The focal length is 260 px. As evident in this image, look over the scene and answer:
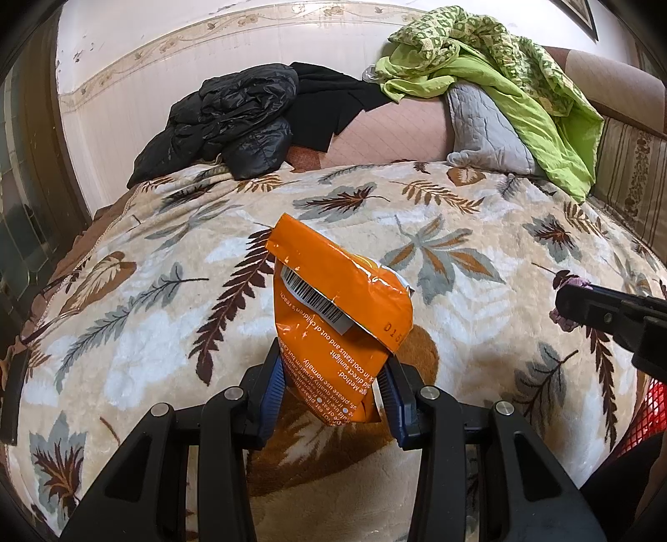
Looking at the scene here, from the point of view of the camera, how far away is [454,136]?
613mm

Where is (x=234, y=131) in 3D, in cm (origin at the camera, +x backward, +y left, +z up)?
(-49.2, 22.5, 33.6)

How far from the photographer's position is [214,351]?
0.184 meters

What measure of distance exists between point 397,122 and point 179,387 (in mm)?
724

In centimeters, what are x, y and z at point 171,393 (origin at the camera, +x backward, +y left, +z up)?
(-14.9, 12.0, -8.7)

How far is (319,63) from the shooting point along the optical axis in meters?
0.661

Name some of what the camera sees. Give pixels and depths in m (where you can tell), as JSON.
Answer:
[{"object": "leaf-patterned blanket", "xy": [138, 292], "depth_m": 0.247}, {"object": "black jacket", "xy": [234, 120], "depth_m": 0.489}, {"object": "orange snack wrapper", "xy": [338, 329], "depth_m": 0.088}, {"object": "purple ball", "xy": [563, 321]}, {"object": "green quilt", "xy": [517, 83]}, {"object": "grey pillow", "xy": [487, 129], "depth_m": 0.486}]

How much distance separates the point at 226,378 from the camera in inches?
6.48

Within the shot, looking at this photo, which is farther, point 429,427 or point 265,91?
point 265,91

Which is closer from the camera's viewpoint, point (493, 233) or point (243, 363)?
point (243, 363)

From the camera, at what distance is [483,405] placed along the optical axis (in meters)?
0.135

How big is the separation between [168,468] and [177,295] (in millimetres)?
228

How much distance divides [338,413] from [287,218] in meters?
0.075

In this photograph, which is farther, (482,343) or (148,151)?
(148,151)

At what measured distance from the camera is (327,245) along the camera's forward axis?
85 millimetres

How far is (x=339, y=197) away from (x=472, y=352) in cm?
32.5

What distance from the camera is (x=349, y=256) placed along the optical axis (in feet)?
0.279

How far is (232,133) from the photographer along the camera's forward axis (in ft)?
1.617
